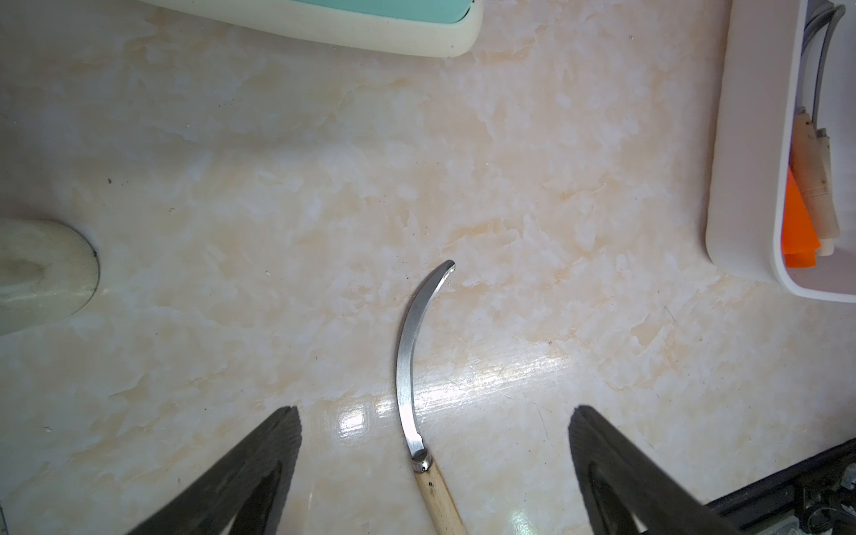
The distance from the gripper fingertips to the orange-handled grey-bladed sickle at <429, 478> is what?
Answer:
Estimated at 200 mm.
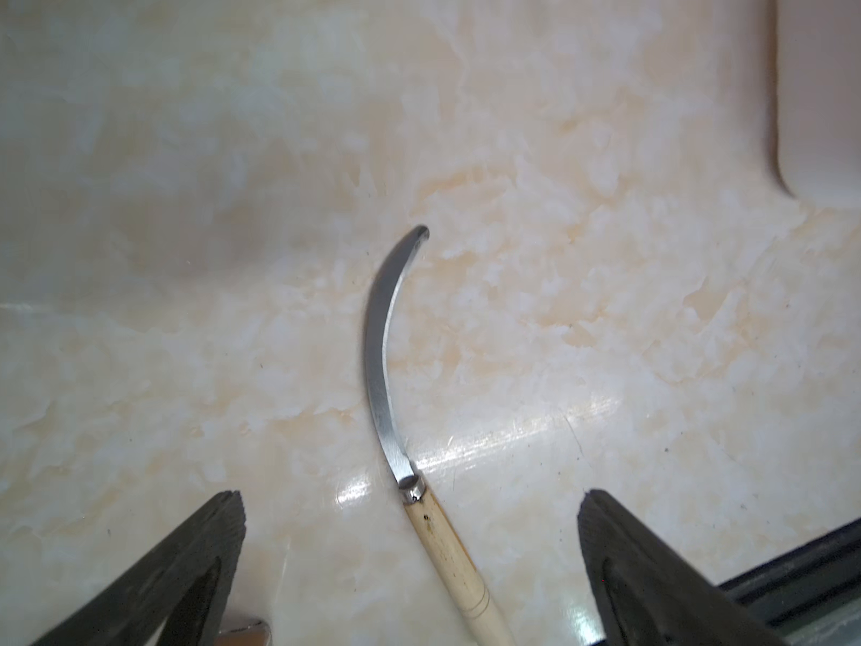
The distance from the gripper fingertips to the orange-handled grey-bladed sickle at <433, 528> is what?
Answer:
Estimated at 158 mm.
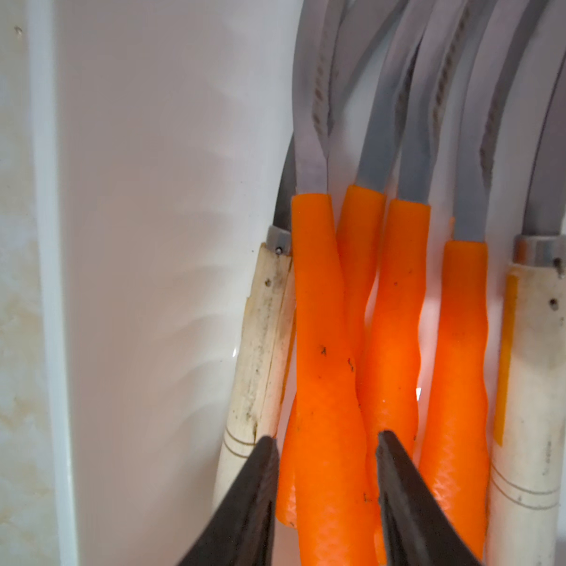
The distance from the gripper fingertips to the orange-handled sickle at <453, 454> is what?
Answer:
Estimated at 53 mm.
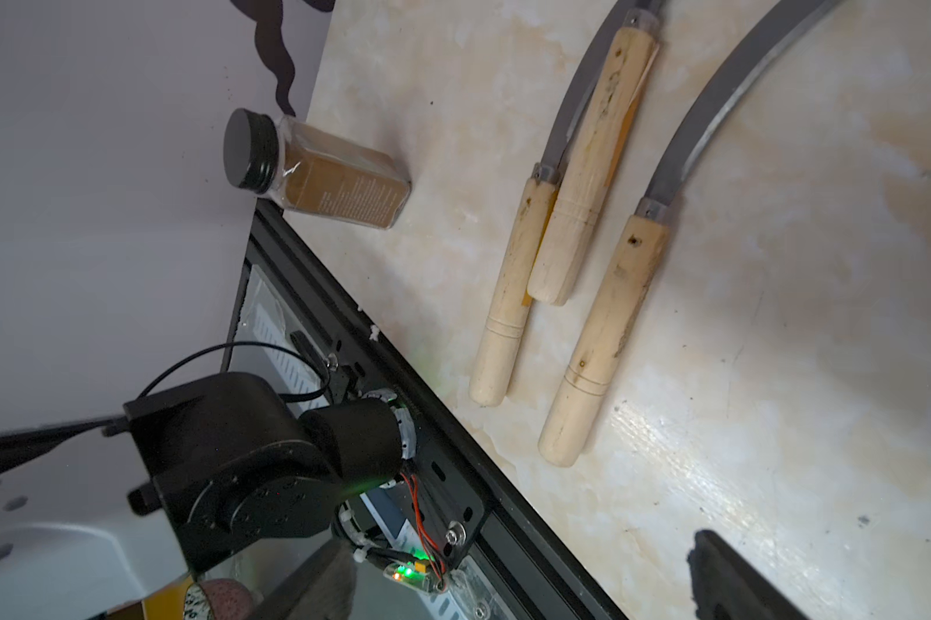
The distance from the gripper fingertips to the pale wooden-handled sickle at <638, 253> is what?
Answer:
Estimated at 136 mm.
